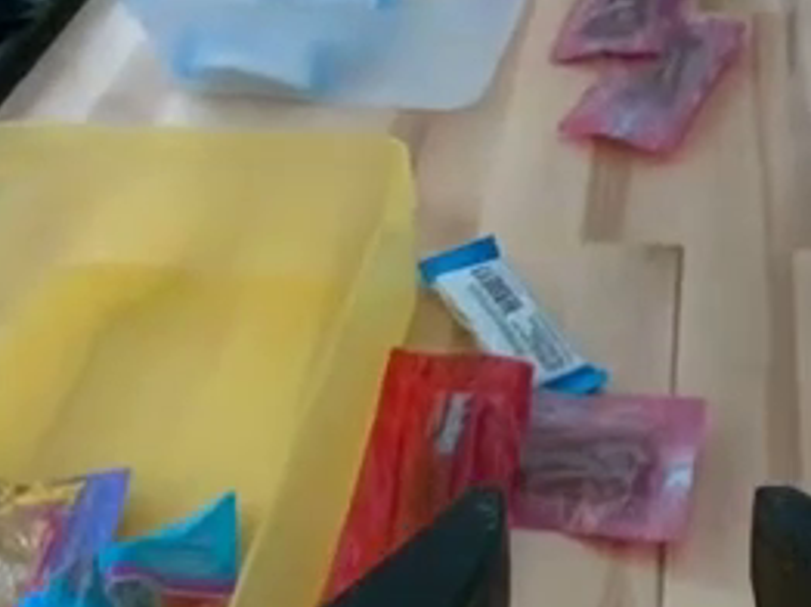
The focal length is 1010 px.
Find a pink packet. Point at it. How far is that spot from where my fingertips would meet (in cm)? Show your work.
Where the fingertips would meet: pixel (634, 528), depth: about 11.0 cm
Pink packet: pixel (611, 441), depth: about 33.6 cm
Ahead = object depth - fingertip depth = 33.6 - 11.0 = 22.6 cm
Right of the fingertips: about 1.3 cm
Down from the fingertips: about 1.0 cm
Straight-line distance = sqrt(ahead^2 + right^2 + down^2) = sqrt(22.6^2 + 1.3^2 + 1.0^2) = 22.7 cm
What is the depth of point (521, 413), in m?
0.342
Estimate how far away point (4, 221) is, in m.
0.408
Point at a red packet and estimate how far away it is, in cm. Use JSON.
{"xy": [447, 435], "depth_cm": 33.7}
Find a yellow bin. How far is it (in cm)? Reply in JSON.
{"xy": [122, 301], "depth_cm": 41.2}
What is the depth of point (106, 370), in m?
0.388
